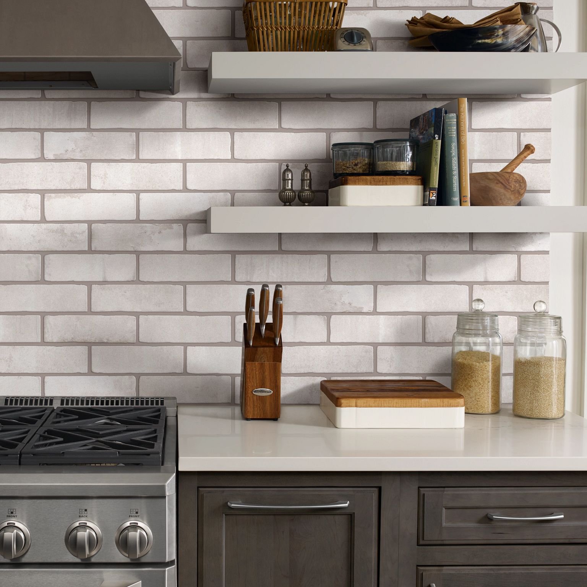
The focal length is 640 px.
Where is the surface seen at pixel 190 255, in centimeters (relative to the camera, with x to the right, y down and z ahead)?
(-33, -12, 203)

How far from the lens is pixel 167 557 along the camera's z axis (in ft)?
4.55

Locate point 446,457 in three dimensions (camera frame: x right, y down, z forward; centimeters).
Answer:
(35, 37, 146)

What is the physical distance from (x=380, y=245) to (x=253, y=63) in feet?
2.25

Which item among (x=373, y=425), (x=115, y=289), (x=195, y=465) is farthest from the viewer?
(x=115, y=289)

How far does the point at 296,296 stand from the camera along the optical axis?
6.75 feet

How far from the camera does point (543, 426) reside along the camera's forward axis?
175 centimetres

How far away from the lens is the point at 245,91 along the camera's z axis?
197 cm

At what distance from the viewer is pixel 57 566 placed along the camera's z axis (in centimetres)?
137

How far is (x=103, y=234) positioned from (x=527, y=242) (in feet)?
4.47

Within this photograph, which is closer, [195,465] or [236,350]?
[195,465]

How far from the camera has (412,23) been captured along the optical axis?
6.39ft

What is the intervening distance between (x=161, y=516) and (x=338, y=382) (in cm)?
75

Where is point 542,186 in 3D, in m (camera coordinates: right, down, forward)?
(0.81, -0.35, 2.07)

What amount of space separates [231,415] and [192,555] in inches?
18.4

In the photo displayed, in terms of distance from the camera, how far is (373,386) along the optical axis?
1878 mm

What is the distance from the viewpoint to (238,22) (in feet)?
6.55

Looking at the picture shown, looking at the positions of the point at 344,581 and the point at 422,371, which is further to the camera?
the point at 422,371

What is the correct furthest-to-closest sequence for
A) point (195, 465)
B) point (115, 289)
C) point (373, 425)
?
point (115, 289) → point (373, 425) → point (195, 465)

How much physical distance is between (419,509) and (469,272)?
0.87 meters

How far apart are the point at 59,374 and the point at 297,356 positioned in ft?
2.48

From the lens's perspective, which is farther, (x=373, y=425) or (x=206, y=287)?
(x=206, y=287)

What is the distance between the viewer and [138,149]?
6.57 ft
